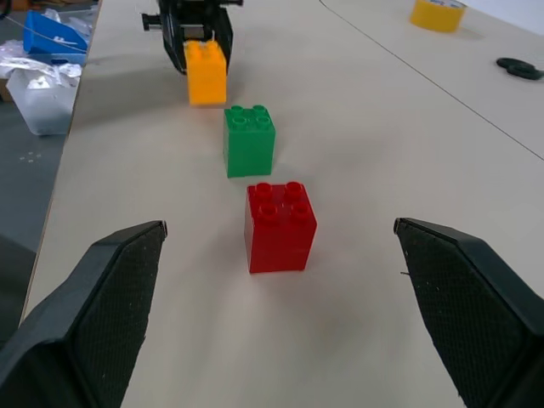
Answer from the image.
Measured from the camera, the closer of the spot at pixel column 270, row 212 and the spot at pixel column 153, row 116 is the spot at pixel column 270, row 212.
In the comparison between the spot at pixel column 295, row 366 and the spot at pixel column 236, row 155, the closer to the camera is the spot at pixel column 295, row 366.
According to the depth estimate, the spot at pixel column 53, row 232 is 18.7 cm from the camera.
